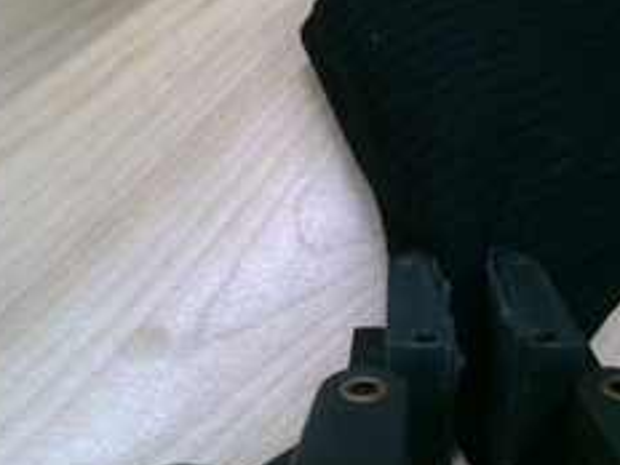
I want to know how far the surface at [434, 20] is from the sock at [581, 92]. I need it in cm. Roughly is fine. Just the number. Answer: 3
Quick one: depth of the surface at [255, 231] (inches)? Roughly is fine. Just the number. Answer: 5
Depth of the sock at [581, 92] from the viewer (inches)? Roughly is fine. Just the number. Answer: 4
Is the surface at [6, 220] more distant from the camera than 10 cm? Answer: yes
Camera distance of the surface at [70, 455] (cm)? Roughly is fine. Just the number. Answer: 12
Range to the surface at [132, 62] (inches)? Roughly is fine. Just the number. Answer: 5
